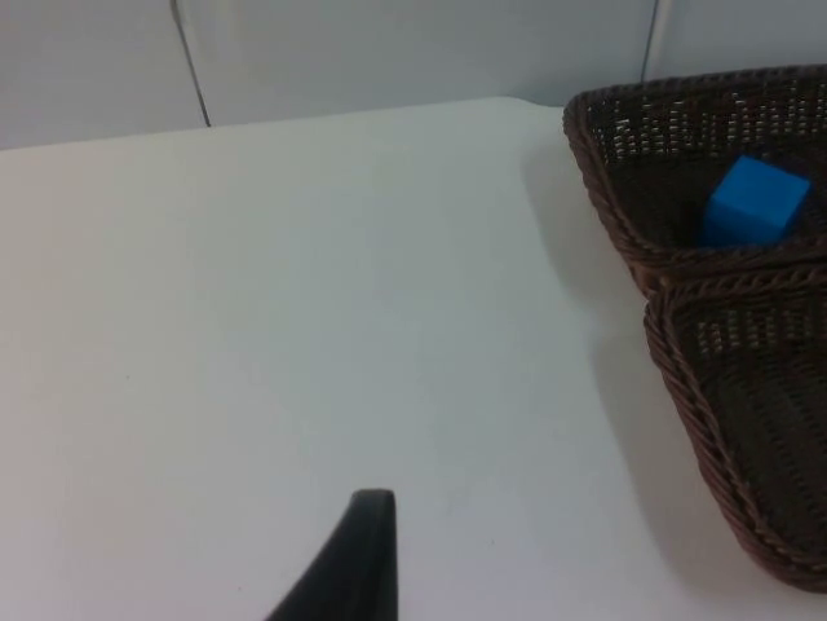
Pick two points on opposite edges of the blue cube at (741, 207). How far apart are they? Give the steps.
Real size ≈ 5.3 cm
Opposite edges: (709, 194), (789, 226)
Apparent size = √((789 − 709)² + (226 − 194)²) = 86 px
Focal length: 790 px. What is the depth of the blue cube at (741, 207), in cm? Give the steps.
Depth = focal length × real size / apparent size = 790 × 5.3 / 86 = 48.7 cm
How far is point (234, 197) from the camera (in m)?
0.64
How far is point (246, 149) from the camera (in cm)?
68.5
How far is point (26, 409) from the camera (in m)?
0.51
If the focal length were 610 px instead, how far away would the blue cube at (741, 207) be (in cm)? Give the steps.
Depth = focal length × real size / apparent size = 610 × 5.3 / 86 = 37.6 cm
